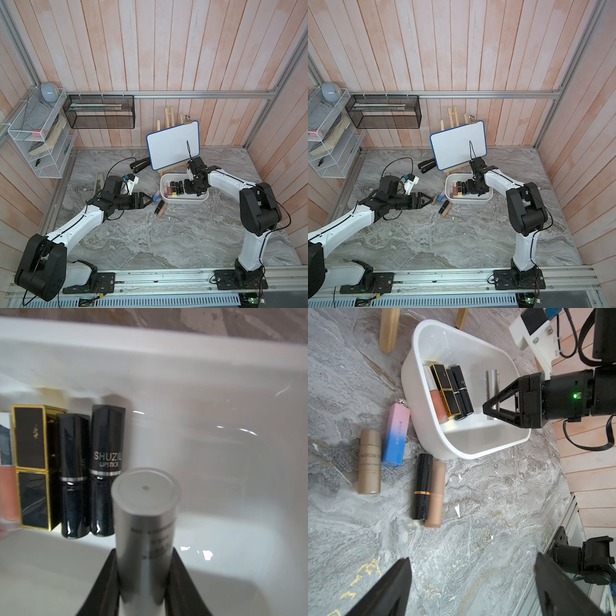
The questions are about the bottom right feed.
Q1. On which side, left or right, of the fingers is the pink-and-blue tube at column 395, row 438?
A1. left

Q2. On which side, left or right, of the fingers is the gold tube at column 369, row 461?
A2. left

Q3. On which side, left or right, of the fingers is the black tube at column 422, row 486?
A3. left

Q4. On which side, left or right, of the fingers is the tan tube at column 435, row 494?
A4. left

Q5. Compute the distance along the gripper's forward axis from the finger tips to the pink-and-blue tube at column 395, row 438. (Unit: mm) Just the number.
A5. 126

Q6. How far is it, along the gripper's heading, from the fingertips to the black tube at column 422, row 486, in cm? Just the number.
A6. 11.7

